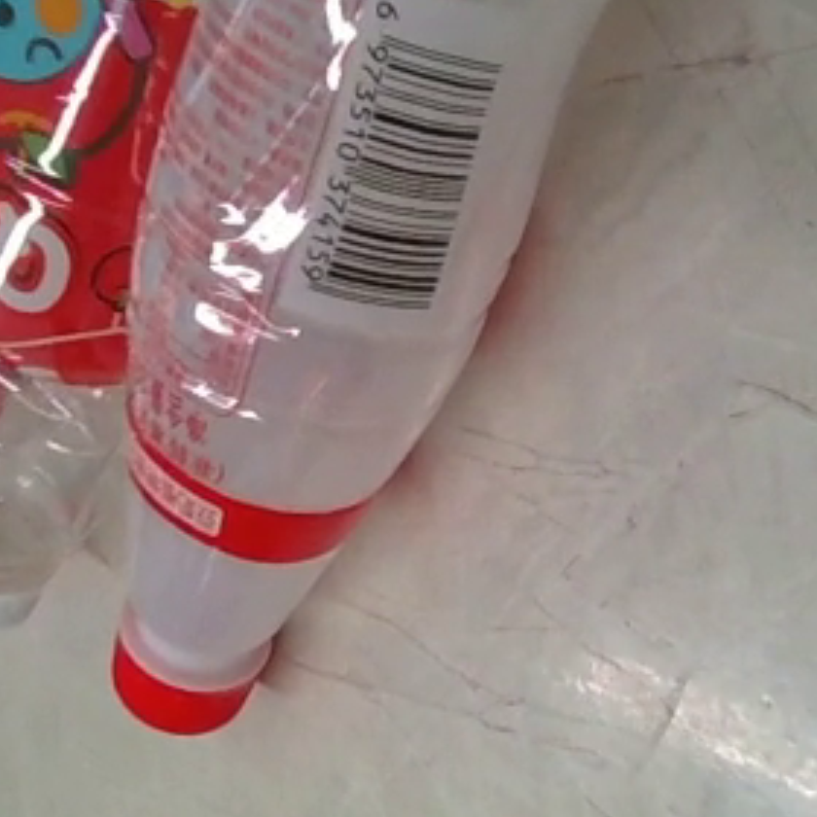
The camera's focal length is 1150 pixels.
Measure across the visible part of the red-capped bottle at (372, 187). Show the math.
True size: about 5.1 cm
Edge pixels: (176, 100), (514, 250)
Size in pixels = sqrt((514 - 176)^2 + (250 - 100)^2) = 370 px
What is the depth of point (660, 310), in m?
0.17
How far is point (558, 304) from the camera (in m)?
0.18
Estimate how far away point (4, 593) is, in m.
0.26
